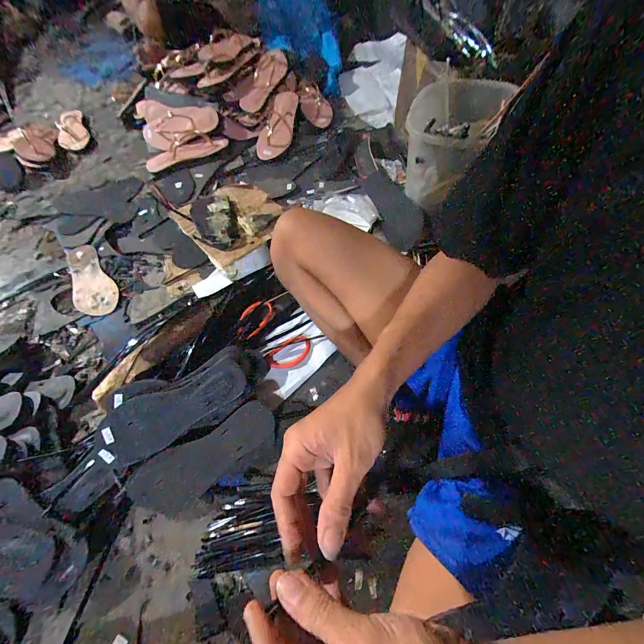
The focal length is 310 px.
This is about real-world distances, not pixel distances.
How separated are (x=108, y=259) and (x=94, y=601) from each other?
65.1cm

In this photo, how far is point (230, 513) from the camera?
48.6 centimetres

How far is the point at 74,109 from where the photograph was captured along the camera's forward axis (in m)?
0.956

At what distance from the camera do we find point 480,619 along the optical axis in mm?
279

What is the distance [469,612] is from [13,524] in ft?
2.056

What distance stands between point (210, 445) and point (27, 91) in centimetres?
125.4

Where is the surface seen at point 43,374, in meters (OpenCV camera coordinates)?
(-0.540, 0.102, 0.592)

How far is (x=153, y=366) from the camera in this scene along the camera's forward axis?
22.59 inches

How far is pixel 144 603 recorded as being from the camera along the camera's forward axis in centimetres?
44.5

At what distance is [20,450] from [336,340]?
0.548 m

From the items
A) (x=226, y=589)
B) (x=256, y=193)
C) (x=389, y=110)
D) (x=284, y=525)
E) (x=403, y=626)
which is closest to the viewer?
(x=403, y=626)

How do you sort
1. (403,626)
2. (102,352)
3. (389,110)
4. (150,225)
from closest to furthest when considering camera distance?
(403,626), (102,352), (150,225), (389,110)

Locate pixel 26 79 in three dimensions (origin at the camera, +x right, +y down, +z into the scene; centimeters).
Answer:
(-92.6, -75.9, 95.6)

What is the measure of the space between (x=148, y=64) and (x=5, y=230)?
0.667 m

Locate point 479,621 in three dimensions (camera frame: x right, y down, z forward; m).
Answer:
(0.144, 0.273, 0.279)

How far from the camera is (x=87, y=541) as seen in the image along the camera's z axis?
46.8 centimetres

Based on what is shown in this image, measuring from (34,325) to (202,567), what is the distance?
593 millimetres

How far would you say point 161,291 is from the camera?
0.677 meters

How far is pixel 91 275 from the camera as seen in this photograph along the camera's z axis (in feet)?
2.340

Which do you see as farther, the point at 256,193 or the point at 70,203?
the point at 70,203

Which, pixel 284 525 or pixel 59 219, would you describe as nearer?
pixel 284 525

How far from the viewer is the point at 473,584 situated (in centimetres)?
30.1
